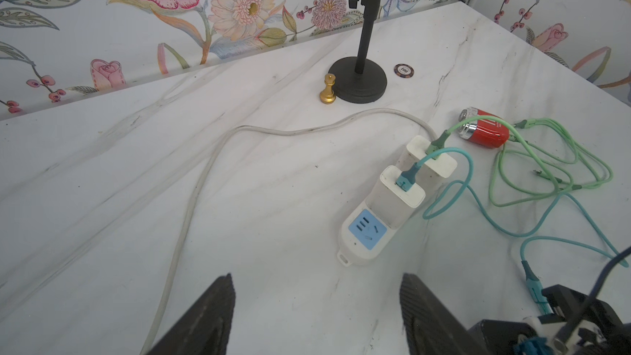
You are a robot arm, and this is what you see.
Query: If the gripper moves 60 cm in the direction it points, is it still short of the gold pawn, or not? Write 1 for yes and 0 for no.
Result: 0
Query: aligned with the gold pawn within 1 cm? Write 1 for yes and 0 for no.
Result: 0
